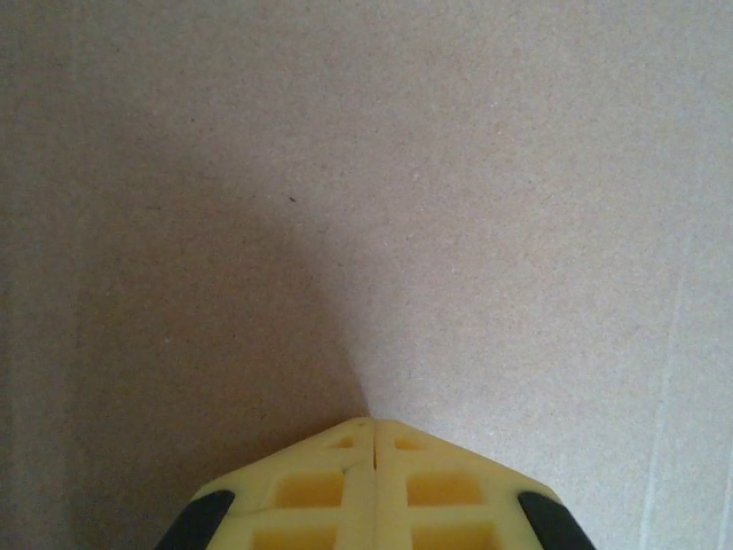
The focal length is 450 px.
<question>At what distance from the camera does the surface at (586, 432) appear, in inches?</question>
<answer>About 5.6 inches</answer>
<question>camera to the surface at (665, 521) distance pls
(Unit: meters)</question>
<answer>About 0.171 meters</answer>
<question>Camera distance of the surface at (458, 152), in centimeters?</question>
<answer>About 10.6 centimeters</answer>
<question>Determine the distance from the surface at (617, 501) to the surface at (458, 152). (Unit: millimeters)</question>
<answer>About 134 millimeters</answer>
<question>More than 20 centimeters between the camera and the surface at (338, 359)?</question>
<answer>No</answer>
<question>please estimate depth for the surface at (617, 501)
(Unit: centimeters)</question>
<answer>About 15.5 centimeters</answer>
